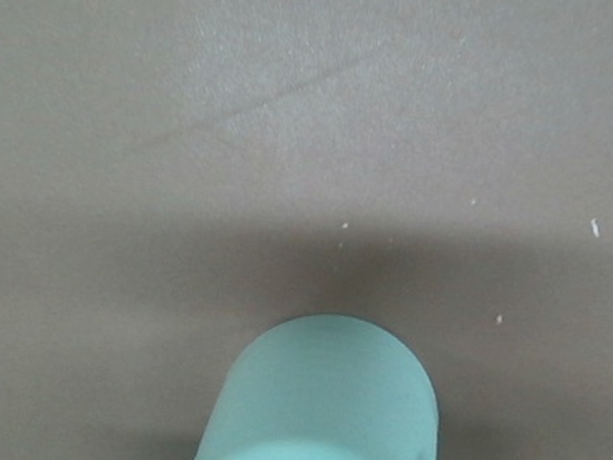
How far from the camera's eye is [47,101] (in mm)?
214

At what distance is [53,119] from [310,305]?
100 millimetres

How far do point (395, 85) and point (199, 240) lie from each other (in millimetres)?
80

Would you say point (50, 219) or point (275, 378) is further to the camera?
point (50, 219)

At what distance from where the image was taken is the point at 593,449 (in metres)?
0.20

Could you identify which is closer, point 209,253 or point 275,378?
point 275,378

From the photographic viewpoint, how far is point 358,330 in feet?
0.67

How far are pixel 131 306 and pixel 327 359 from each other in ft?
0.25

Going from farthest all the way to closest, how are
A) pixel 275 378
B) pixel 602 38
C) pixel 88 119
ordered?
pixel 88 119 > pixel 602 38 > pixel 275 378

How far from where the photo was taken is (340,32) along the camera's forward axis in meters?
0.20

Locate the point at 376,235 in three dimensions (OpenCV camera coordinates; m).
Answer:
(0.023, 0.002, 0.206)

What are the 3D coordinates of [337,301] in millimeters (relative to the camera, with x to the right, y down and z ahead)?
(10, 24, 210)

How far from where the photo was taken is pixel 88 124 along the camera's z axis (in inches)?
8.40

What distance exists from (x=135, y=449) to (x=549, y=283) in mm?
151

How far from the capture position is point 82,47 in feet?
0.69

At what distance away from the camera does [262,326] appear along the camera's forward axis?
21.4 cm

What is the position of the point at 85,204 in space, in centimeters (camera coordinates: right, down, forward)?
(-7.0, -0.8, 21.6)

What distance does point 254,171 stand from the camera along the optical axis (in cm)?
20.9

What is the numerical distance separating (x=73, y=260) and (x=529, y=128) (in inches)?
6.02

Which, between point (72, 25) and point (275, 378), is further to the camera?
point (72, 25)

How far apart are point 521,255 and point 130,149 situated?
0.425 ft

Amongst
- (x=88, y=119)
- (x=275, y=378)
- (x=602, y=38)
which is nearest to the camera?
(x=275, y=378)

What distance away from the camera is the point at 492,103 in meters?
0.20
